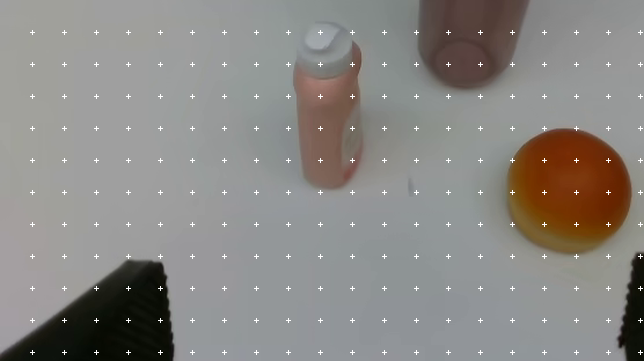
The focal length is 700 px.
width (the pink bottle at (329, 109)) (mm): 35
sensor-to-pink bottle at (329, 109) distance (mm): 351
